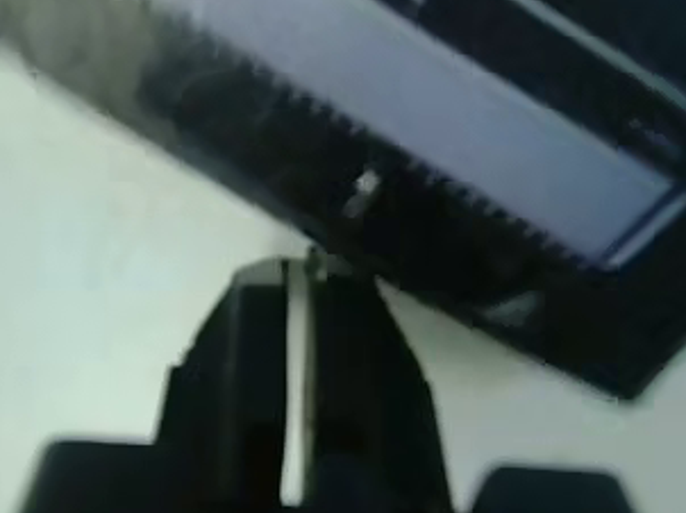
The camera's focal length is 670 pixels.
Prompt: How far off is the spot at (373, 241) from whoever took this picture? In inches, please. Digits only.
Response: 4.5

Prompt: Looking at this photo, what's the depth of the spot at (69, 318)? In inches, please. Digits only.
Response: 5.7

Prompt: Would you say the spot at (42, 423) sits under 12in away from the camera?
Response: yep

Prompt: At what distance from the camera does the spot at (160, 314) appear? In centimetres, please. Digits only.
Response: 14.4

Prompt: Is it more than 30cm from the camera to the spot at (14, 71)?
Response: nope

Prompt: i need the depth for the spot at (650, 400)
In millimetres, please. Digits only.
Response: 149

